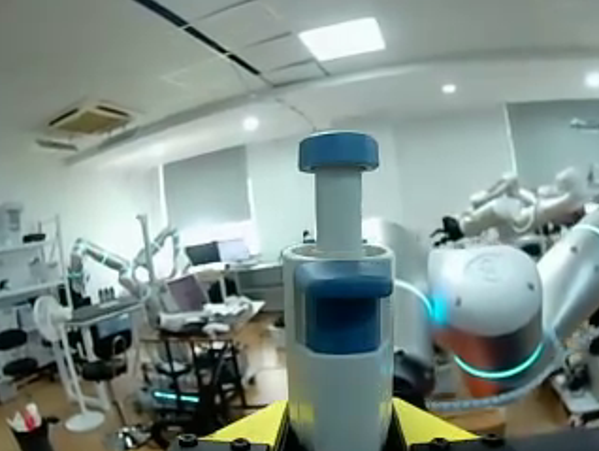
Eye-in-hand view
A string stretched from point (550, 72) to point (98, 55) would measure 417 cm.
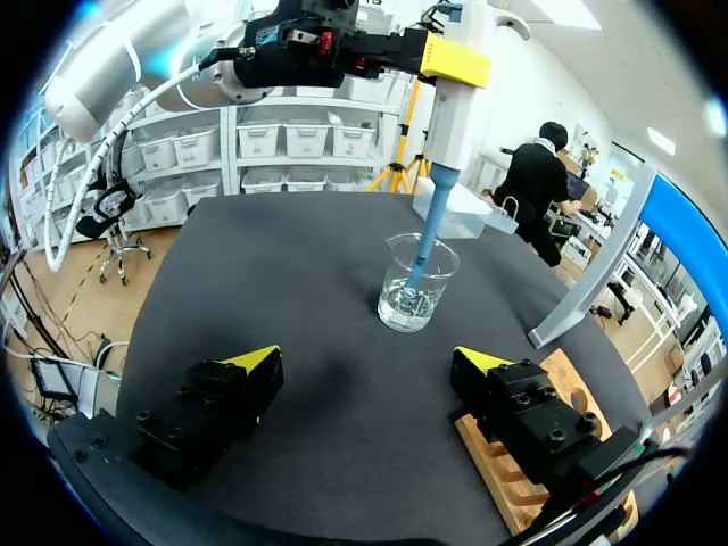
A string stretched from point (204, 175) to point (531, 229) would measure 235 cm.
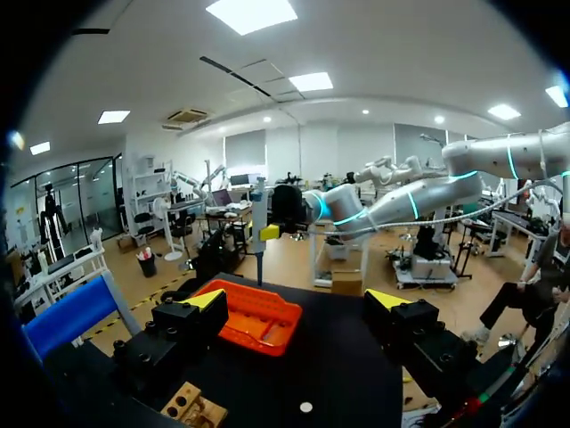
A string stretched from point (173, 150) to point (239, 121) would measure 205 cm.
